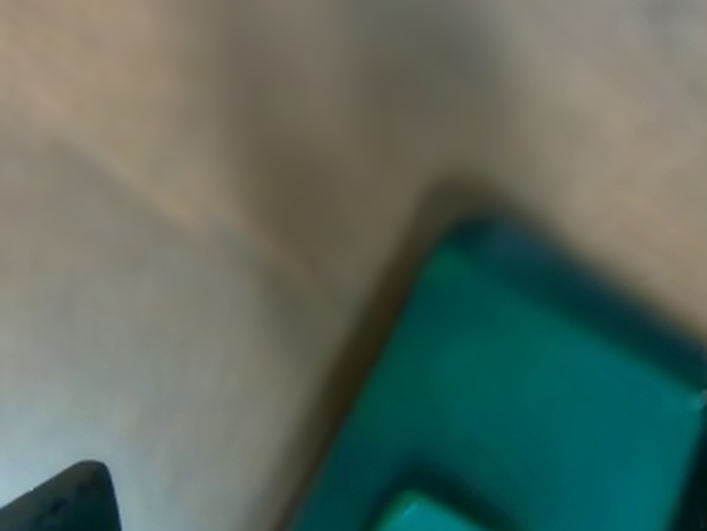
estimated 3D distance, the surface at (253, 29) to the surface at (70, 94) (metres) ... 0.092
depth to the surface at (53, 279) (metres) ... 0.339
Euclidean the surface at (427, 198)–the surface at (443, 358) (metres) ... 0.081
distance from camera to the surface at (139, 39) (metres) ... 0.371
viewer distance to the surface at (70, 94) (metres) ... 0.358
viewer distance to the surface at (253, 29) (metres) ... 0.386
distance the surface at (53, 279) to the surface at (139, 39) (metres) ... 0.120
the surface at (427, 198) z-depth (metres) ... 0.389
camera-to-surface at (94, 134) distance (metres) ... 0.357
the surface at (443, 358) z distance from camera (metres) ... 0.369
